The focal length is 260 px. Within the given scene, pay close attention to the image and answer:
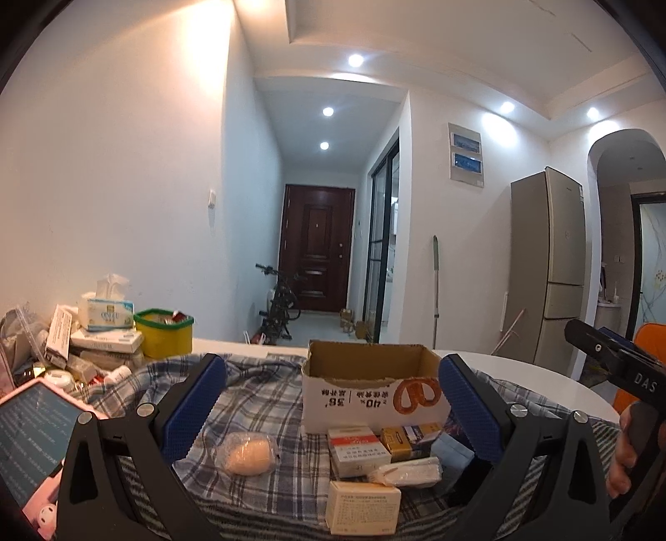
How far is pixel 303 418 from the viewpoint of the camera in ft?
1.091

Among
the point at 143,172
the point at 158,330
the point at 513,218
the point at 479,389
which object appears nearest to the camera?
the point at 479,389

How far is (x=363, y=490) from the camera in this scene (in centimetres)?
14.7

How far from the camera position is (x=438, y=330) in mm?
1707

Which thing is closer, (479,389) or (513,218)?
(479,389)

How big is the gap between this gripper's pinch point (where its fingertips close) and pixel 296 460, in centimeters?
21.4

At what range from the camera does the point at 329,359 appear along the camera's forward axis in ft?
1.386

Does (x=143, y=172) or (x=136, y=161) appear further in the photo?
(x=143, y=172)

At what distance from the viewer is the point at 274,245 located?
376.1 cm

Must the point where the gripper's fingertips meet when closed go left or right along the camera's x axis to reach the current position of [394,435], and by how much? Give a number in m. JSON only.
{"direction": "right", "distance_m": 0.080}

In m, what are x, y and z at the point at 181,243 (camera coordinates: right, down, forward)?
(-0.710, -0.178, 1.045)

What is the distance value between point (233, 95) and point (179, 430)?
1.826m

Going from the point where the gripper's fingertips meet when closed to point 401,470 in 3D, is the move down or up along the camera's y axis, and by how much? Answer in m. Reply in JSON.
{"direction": "down", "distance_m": 0.126}

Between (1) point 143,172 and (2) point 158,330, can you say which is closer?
(2) point 158,330

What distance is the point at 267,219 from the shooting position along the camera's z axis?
3.030 metres

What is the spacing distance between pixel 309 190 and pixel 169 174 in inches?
138.50

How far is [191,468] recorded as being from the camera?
0.613 ft

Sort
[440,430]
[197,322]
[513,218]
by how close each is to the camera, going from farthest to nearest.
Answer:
[513,218] → [197,322] → [440,430]

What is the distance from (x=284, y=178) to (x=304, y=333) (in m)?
2.578

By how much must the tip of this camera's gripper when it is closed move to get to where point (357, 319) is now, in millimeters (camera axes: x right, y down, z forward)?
(350, 503, 3426)

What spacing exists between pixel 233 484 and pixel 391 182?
2813mm

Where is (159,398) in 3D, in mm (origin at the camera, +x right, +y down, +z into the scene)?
(-252, 170, 279)

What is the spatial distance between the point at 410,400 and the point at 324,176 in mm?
4319

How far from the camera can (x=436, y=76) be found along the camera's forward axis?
138.6cm

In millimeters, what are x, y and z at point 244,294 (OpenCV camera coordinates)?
(-820, 121, 2293)

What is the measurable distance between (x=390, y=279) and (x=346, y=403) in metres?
2.445

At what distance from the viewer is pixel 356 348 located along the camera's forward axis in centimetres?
42.3
